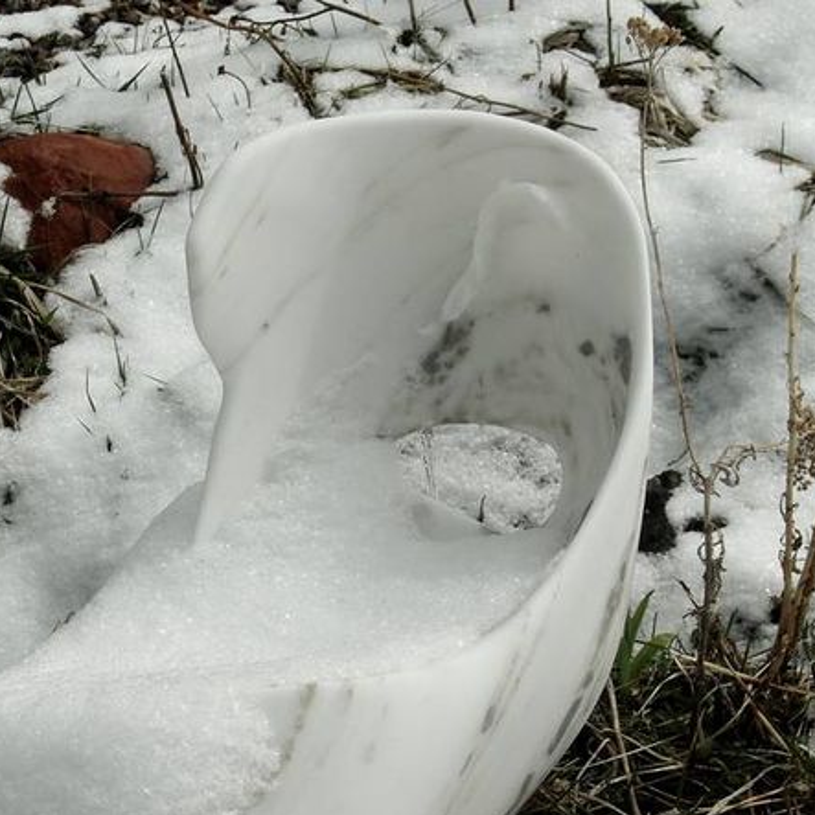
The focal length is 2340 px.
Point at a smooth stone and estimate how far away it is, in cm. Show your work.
Pixel: (72, 188)
Edge pixels: (11, 195), (153, 177)
Span in pixels = √((153 − 11)² + (195 − 177)²) = 143 px
Real span ≈ 12.0 cm
Depth = focal length × real span / span in pixels = 2340 × 12.0 / 143 = 196.4 cm
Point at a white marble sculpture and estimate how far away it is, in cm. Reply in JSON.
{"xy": [357, 370], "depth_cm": 156.0}
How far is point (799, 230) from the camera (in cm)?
184.0
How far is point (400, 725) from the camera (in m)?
1.297
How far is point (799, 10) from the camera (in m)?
2.038
